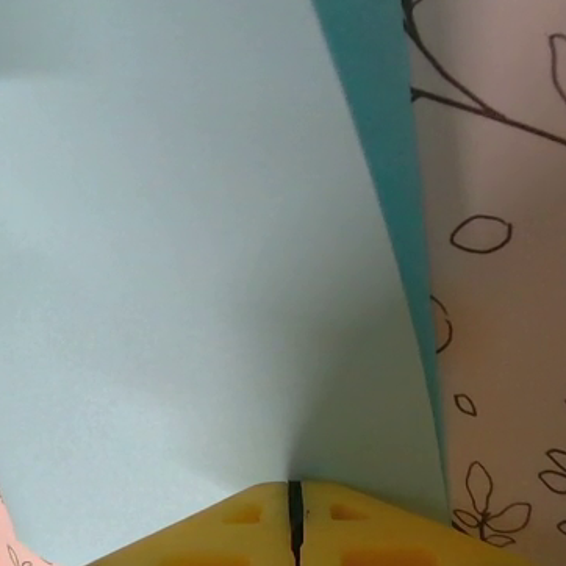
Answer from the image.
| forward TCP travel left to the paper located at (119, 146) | 1.3cm |
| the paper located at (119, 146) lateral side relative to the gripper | Left |
